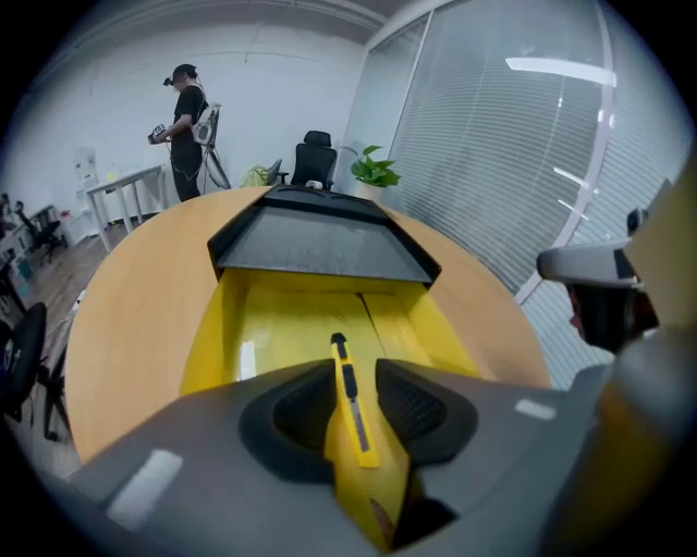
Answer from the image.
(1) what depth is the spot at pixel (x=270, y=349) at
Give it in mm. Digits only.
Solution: 123
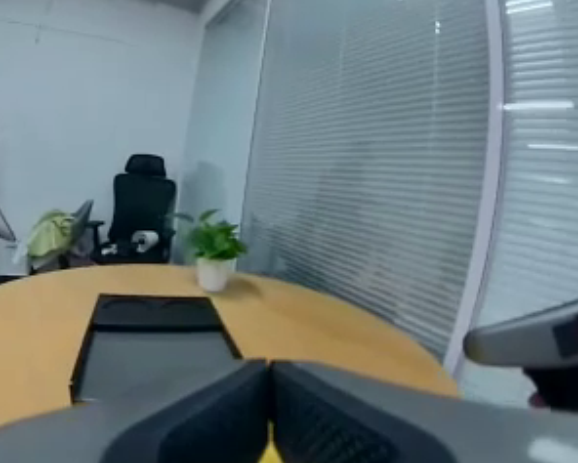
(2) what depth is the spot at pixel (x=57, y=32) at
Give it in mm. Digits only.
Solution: 1649
